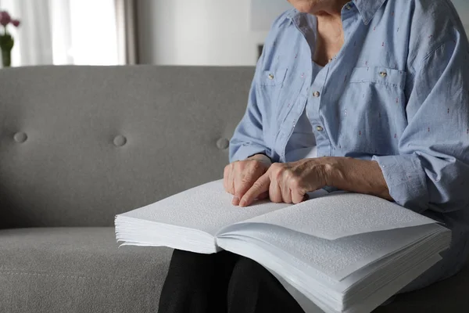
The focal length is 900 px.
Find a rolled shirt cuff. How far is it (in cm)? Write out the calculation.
Position in the image: (405, 181)
Edges: (389, 156), (424, 210)
Size in the image = √((424 - 389)² + (210 - 156)²) = 64 px
Real size ≈ 10.0 cm
Depth = focal length · real size / size in the image = 900 · 10.0 / 64 = 140.6 cm
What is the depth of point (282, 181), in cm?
142.2
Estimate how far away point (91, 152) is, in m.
2.01
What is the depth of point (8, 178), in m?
2.01
